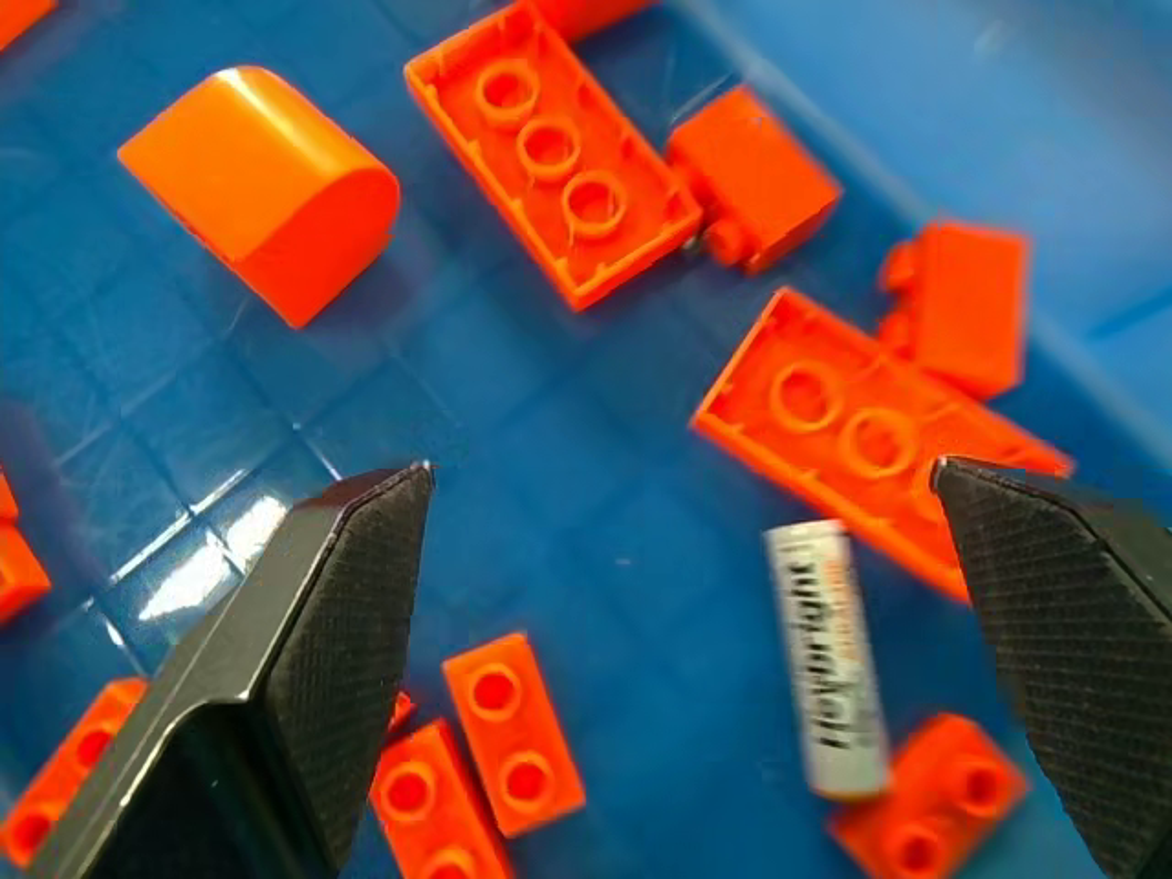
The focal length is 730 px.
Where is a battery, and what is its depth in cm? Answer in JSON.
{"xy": [830, 682], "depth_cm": 12.1}
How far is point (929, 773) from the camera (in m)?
0.119
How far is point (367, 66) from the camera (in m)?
0.160
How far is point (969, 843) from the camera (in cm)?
11.5
